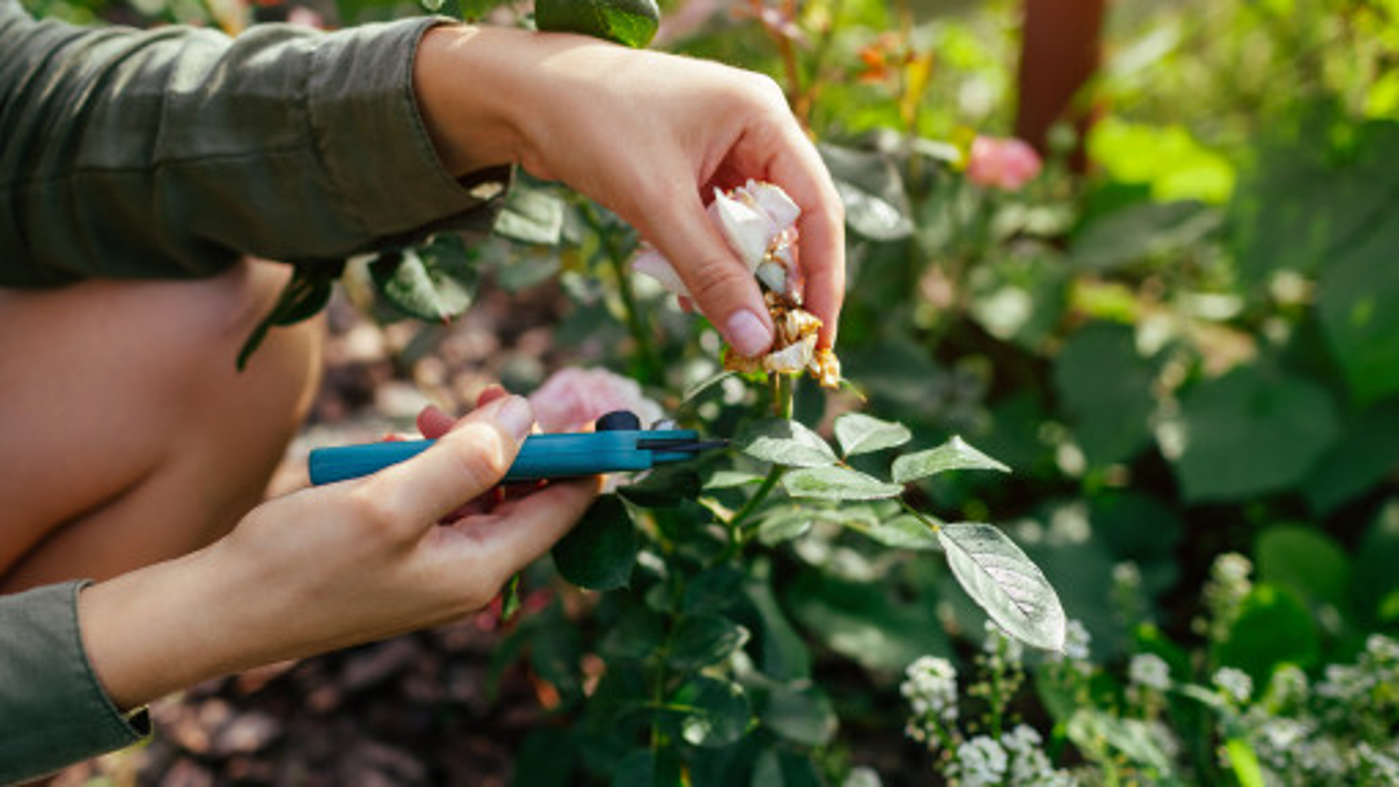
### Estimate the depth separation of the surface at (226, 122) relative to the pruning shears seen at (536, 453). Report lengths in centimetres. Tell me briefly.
About 10 centimetres further away.

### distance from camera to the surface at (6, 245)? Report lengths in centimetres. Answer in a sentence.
That's 70 centimetres.

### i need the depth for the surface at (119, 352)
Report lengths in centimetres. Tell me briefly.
Approximately 72 centimetres.

